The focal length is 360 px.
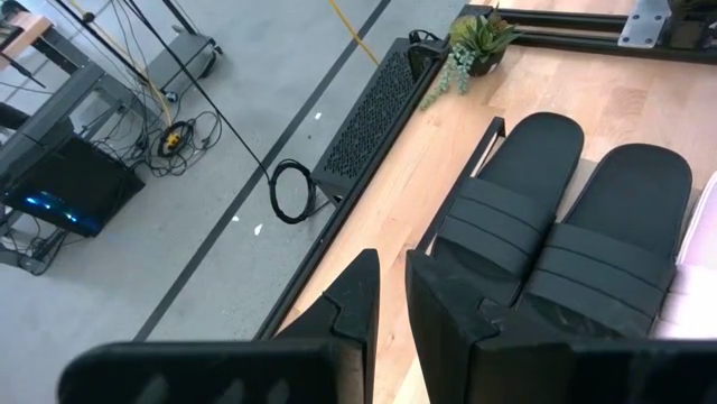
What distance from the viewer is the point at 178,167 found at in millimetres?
2212

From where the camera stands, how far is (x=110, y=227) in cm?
214.2

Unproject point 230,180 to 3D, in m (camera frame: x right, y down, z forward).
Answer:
(-0.728, -0.137, 2.012)

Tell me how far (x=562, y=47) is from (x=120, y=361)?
0.778 m

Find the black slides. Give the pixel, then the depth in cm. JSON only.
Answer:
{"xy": [561, 228], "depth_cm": 30.6}

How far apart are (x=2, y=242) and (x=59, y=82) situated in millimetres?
1007

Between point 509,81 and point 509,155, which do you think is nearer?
point 509,155

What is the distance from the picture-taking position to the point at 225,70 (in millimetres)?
2633

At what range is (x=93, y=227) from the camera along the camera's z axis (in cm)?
213.5

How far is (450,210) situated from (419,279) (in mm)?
284

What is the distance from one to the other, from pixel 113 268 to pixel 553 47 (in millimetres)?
2246

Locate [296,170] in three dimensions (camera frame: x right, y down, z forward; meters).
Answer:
(-0.327, -0.175, 1.827)

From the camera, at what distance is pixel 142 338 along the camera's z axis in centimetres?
168.1

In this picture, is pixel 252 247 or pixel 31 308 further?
pixel 31 308

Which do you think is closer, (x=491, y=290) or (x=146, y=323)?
(x=491, y=290)

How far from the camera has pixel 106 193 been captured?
2.126 meters

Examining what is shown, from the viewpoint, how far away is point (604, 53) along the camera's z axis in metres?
0.611

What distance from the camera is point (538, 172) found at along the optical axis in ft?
1.185
